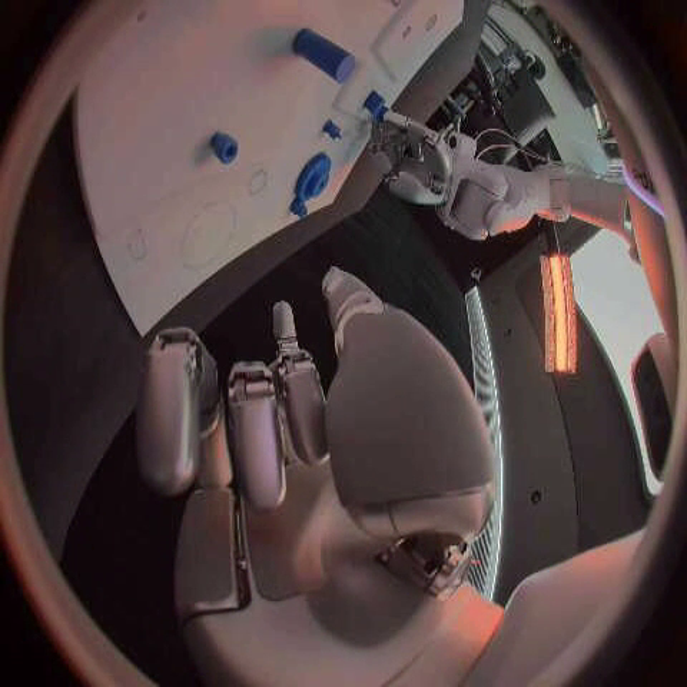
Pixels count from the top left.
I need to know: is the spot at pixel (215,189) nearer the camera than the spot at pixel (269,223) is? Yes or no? Yes
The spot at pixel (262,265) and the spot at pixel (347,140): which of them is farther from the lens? The spot at pixel (262,265)
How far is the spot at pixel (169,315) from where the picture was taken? 16.2 centimetres
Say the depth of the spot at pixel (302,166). 19.6 centimetres
